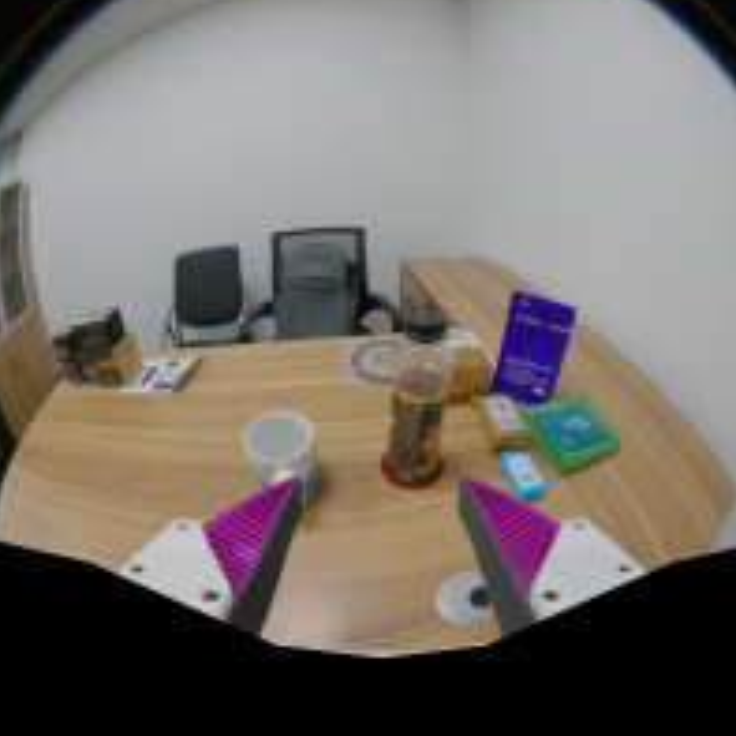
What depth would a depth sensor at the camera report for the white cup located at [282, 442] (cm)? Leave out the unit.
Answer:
42.3
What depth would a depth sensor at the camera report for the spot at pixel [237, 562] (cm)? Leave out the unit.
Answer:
8.1
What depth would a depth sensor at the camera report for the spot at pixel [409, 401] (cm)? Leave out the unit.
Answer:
35.0
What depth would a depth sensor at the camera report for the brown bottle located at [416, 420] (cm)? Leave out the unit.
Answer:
35.8
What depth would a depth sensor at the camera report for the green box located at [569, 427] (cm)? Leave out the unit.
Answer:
44.8
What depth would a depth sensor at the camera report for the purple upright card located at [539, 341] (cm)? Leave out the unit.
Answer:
51.1
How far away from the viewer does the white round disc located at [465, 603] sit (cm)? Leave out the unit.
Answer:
26.9
